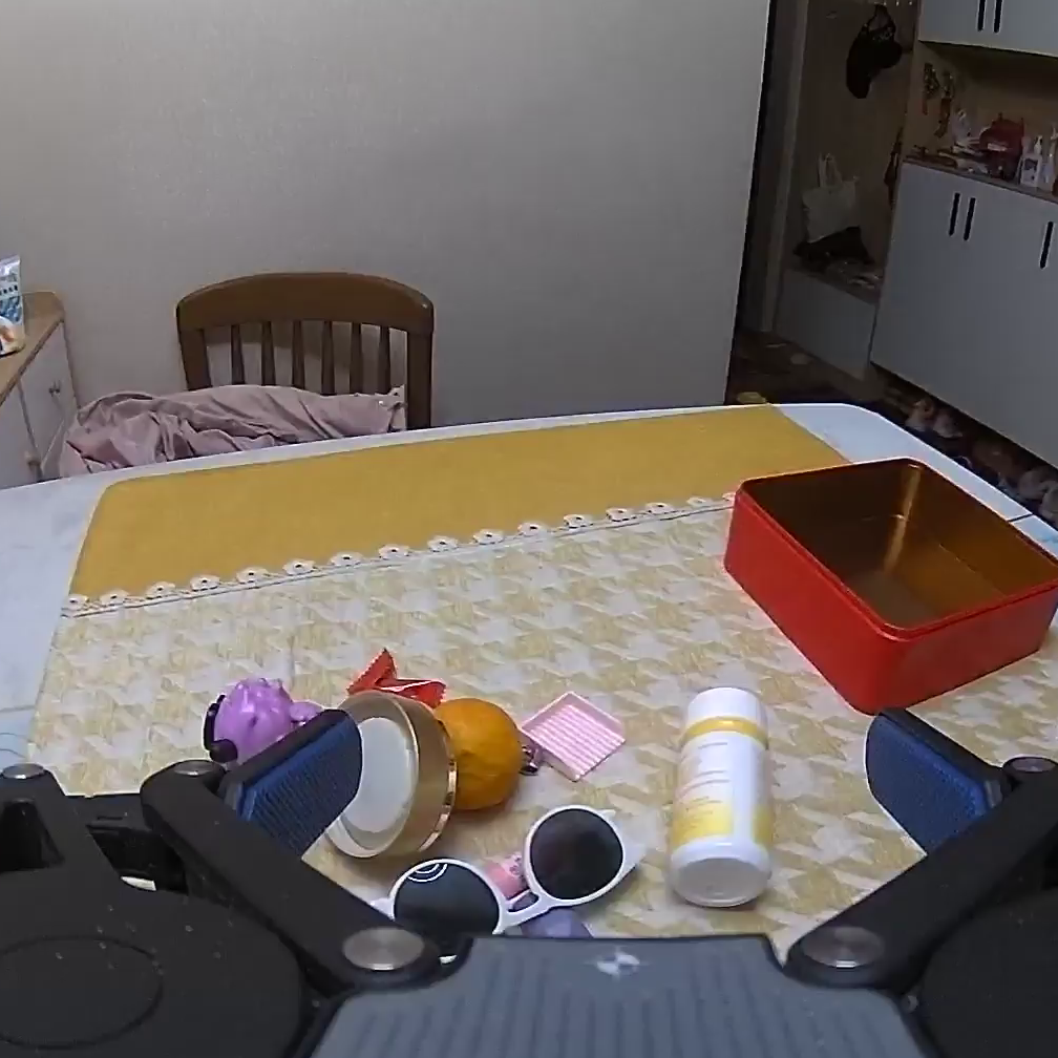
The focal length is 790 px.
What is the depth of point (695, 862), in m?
0.311
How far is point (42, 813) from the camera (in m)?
0.069
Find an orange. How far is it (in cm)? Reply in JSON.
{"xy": [485, 741], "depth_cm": 34.9}
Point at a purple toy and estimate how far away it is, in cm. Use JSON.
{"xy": [257, 713], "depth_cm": 35.1}
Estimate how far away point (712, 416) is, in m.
0.806
